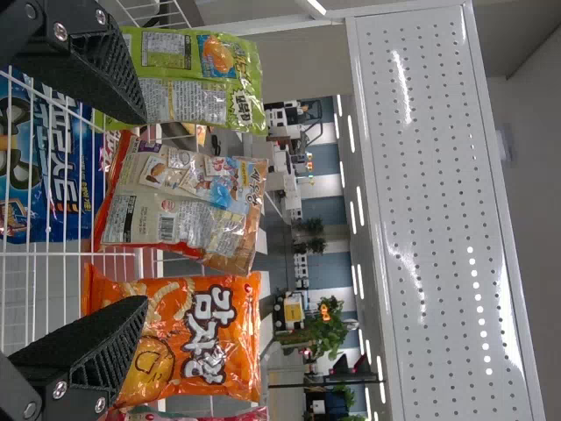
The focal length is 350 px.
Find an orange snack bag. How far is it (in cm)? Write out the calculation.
Position in the image: (197, 348)
Edges: (170, 278), (170, 395)
Size in the image = 395 - 278 = 117 px
Actual size ~ 13.7 cm
Distance from the camera = focal length * actual size / size in the image = 350 * 13.7 / 117 = 41.0 cm
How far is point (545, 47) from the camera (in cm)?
204.0
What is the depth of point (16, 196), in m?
0.415
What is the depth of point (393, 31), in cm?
52.1
